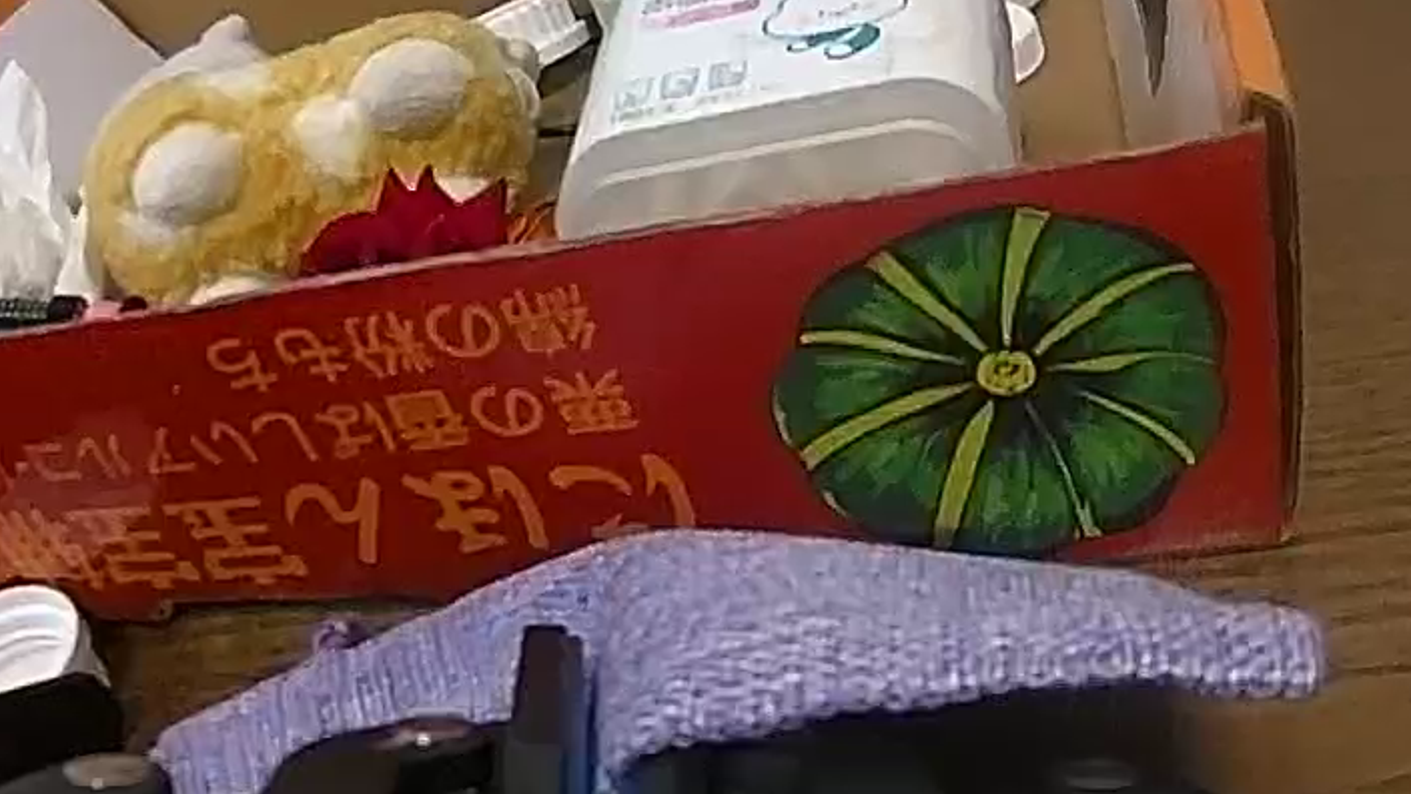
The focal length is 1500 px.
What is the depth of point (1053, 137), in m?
0.305
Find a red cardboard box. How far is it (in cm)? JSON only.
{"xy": [1065, 349], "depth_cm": 17.9}
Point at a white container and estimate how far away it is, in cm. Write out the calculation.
Position in the image: (808, 43)
Edges: (594, 71), (1005, 8)
Size in the image = √((1005 − 594)² + (71 − 8)²) = 416 px
Real size ≈ 6.1 cm
Distance from the camera = focal length × real size ÷ size in the image = 1500 × 6.1 ÷ 416 = 22.0 cm
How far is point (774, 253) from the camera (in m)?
0.180
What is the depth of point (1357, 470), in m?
0.202
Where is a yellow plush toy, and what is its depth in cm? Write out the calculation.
Position in the image: (229, 159)
Edges: (84, 180), (536, 110)
Size in the image = √((536 − 84)² + (180 − 110)²) = 457 px
Real size ≈ 10.1 cm
Distance from the camera = focal length × real size ÷ size in the image = 1500 × 10.1 ÷ 457 = 33.2 cm
